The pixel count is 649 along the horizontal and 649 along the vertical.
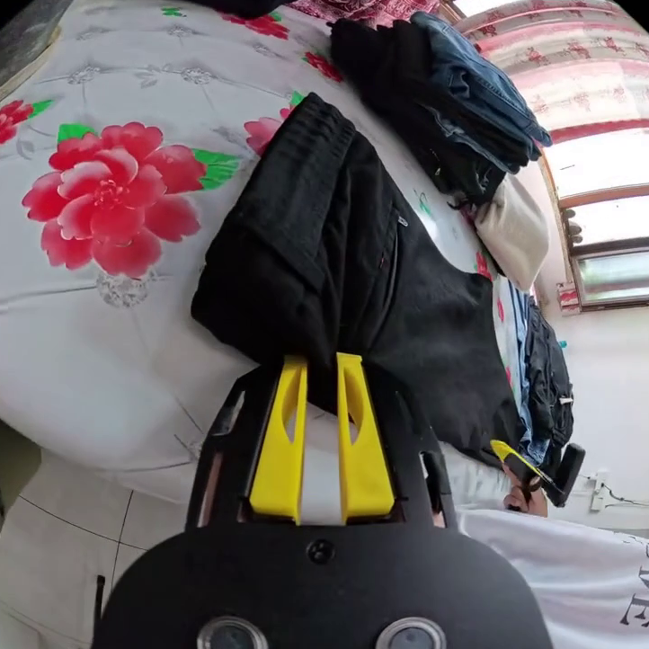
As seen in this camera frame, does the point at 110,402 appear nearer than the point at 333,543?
No

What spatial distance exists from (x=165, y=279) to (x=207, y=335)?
0.141 feet

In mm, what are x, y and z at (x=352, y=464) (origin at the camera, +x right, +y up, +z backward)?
(8, -41, -67)

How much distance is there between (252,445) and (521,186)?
90.6 cm

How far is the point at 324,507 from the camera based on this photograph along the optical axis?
177 mm

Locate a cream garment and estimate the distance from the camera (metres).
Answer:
(518, 227), 0.528 metres

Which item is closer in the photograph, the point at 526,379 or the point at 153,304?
the point at 153,304

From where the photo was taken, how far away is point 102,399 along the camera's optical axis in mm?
98

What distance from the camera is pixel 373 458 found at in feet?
0.227

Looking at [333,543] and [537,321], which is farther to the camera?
[537,321]

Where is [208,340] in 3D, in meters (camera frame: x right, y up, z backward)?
(-0.070, -0.008, -0.144)

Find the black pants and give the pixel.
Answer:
(360, 276)

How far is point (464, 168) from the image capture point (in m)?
0.382

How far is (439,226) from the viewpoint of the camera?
0.416 metres

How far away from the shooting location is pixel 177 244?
0.141m

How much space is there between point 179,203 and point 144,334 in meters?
0.090

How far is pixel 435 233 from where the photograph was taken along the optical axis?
0.397 meters

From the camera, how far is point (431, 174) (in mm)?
414

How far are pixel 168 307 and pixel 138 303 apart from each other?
1.8cm
